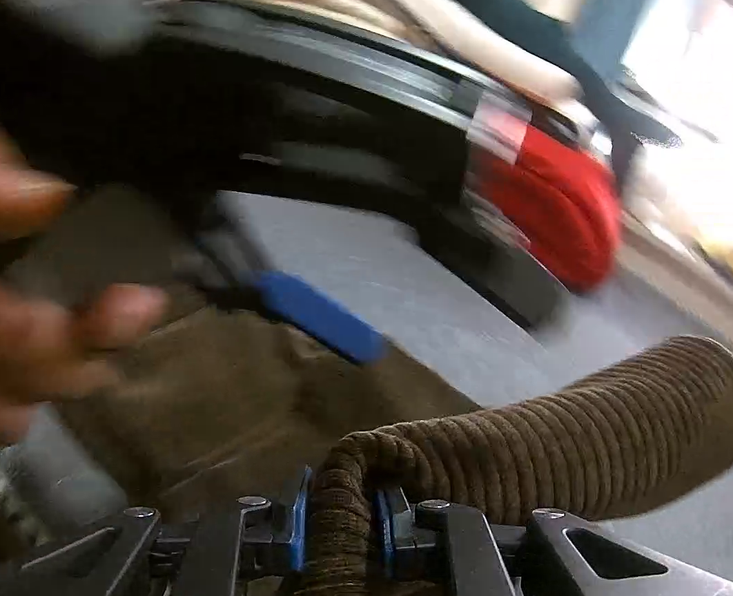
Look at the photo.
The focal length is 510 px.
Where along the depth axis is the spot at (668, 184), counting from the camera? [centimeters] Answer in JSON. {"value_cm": 137.5}
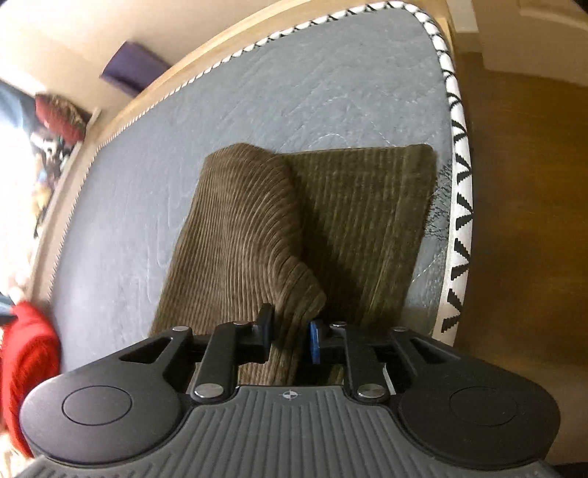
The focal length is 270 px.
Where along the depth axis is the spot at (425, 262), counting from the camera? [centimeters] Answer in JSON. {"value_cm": 16.2}
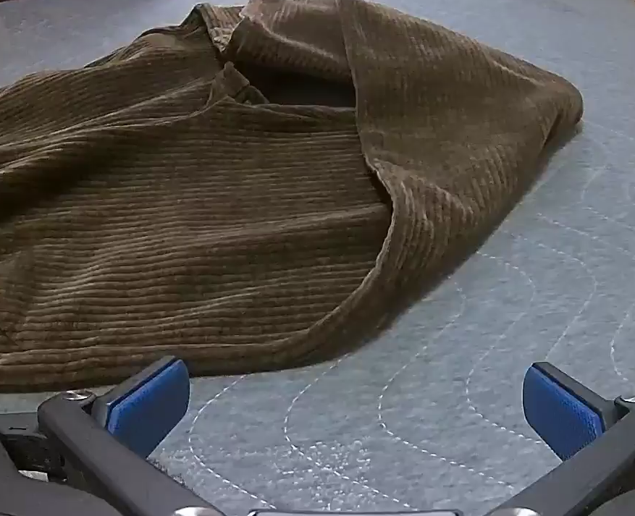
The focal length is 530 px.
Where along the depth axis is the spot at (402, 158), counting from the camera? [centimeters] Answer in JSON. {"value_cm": 40.8}
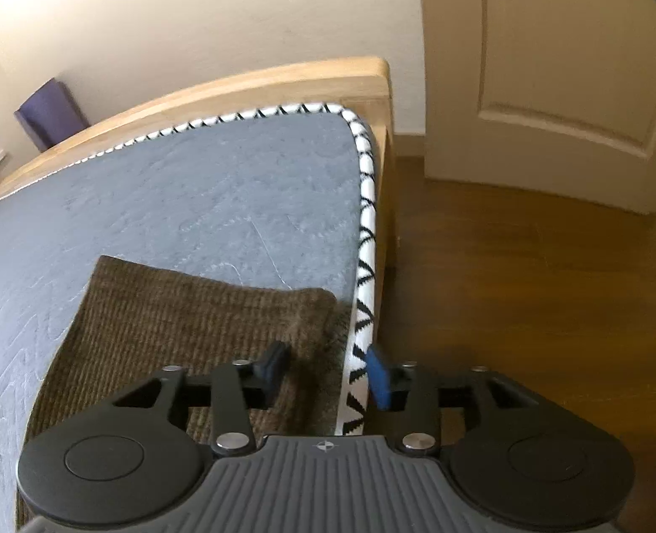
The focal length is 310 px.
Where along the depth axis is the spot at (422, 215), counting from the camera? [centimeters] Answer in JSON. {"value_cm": 81.6}
